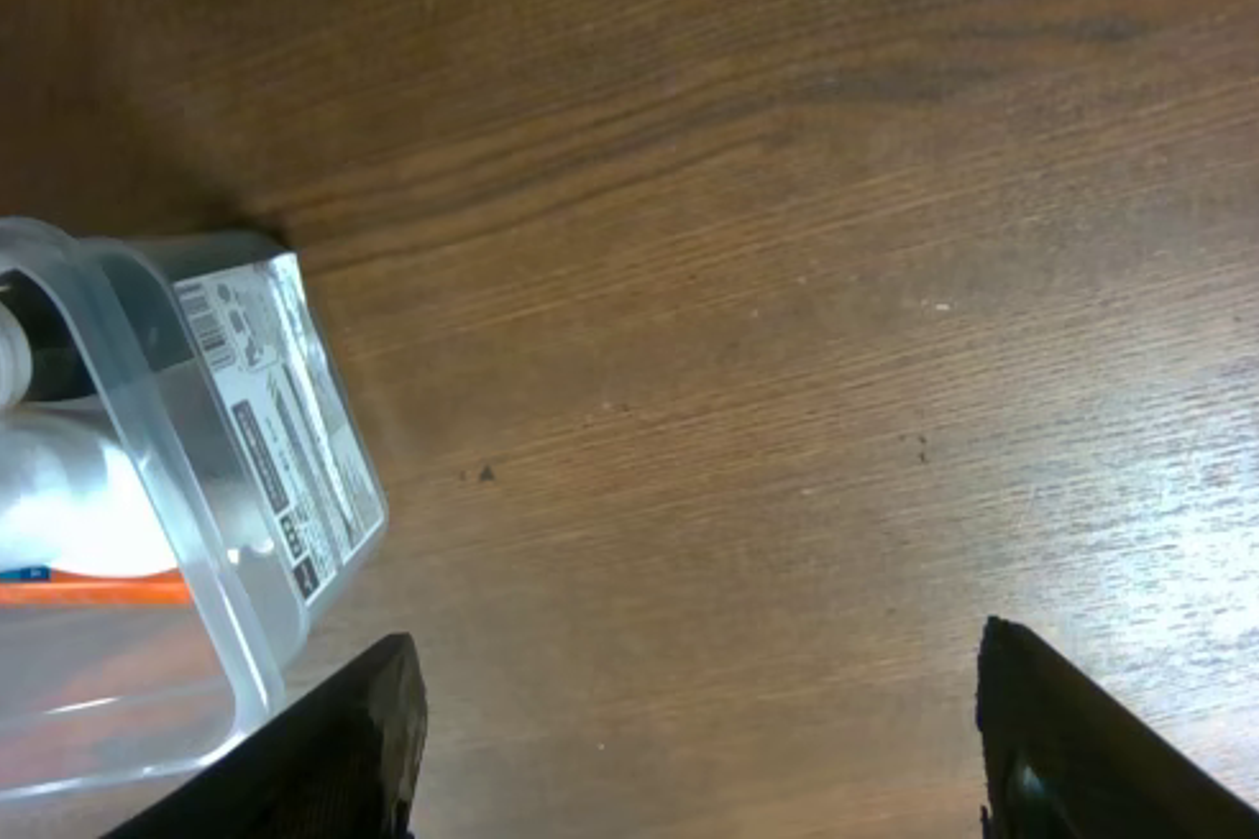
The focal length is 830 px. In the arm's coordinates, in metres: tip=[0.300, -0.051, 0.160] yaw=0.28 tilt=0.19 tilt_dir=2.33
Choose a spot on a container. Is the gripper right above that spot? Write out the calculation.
Container: pixel (52, 674)
Going straight down, the gripper lands at: (720, 350)
Error right in the picture ≈ -0.258 m
Error up in the picture ≈ -0.136 m
Picture right, in the arm's axes = (cos(yaw), sin(yaw)) = (cos(0.28), sin(0.28)) = (0.961, 0.276)
Picture up, in the arm's axes = (-sin(yaw), cos(yaw)) = (-0.276, 0.961)
Move = error right × picture right + error up × picture up = -0.258 × (0.961, 0.276) + (-0.136) × (-0.276, 0.961) = (-0.210, -0.202) m
Goal = tip + move = (0.300, -0.051) + (-0.210, -0.202) = (0.090, -0.253) m
Distance to move = √((-0.210)² + (-0.202)²) = 0.291 m
Lined up (within 0.02 m)? 0.291 ≥ 0.02, so no
